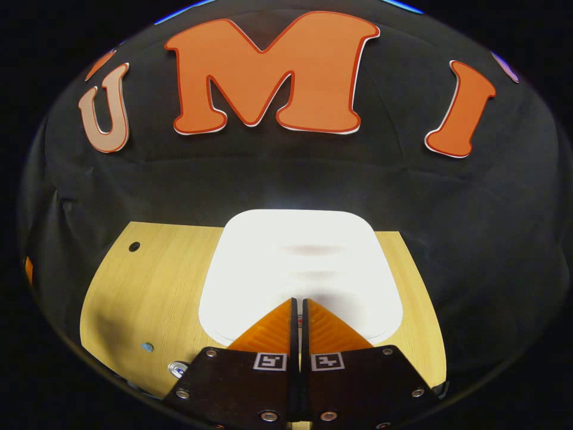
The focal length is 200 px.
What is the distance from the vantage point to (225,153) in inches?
13.89

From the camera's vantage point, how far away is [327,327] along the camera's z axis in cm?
9.8

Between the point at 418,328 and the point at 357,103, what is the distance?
23.13 inches

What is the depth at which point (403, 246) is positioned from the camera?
0.571 meters

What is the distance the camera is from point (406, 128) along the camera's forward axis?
282 mm

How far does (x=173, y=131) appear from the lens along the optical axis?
0.304 metres

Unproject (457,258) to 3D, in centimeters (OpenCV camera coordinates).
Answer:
(61.8, 17.4, 46.8)

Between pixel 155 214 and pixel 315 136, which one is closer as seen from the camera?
pixel 315 136

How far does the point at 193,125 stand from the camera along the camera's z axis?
29.4 cm

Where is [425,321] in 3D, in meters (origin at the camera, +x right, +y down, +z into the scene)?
(0.364, 0.317, 0.326)

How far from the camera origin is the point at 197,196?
1.521 feet

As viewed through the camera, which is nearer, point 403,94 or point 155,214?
point 403,94

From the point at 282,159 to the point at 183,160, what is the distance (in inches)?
8.73

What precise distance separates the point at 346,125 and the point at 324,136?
0.157 feet

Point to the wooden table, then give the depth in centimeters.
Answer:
(153, 298), 38.6 centimeters

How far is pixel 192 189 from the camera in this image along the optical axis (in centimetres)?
44.0

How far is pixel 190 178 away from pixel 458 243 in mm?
856

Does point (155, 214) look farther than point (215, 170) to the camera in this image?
Yes
